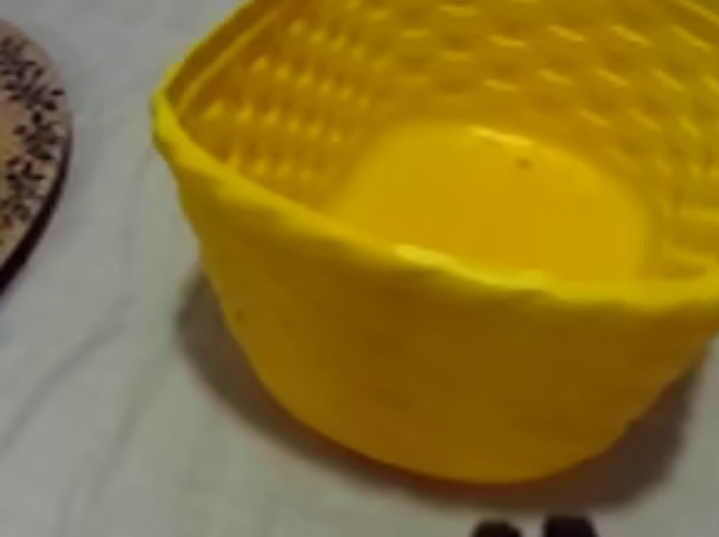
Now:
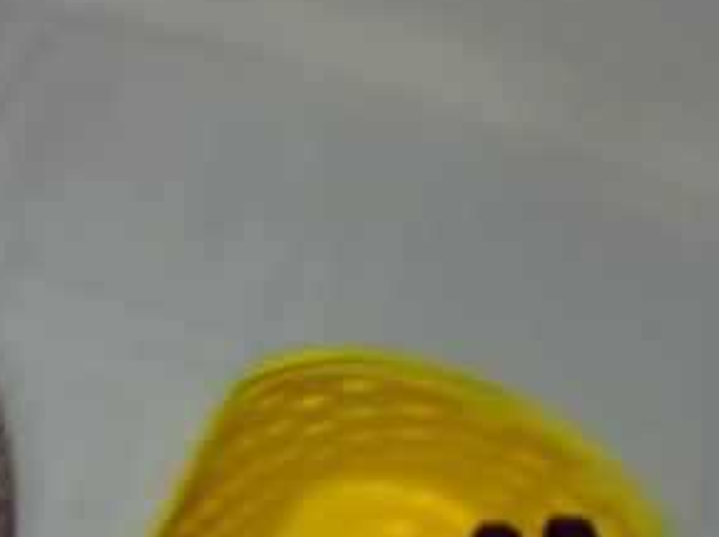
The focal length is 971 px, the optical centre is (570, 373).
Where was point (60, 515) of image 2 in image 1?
[121, 160]
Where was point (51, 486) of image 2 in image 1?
[112, 140]
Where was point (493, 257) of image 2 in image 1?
hidden
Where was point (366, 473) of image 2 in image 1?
[456, 118]
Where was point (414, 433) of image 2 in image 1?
[509, 47]
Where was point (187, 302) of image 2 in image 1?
hidden
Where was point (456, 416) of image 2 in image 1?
out of view
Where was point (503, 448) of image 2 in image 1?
[604, 35]
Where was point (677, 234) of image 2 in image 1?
hidden
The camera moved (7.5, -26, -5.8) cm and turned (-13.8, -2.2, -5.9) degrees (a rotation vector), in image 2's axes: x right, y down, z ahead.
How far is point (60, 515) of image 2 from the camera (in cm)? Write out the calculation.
Same point in image 1: (121, 160)
Lens distortion: too large to triangulate
Depth by eye ≈ 40.0 cm
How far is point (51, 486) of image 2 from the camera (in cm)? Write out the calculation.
Same point in image 1: (112, 140)
Lens distortion: too large to triangulate
Depth by eye ≈ 40.4 cm
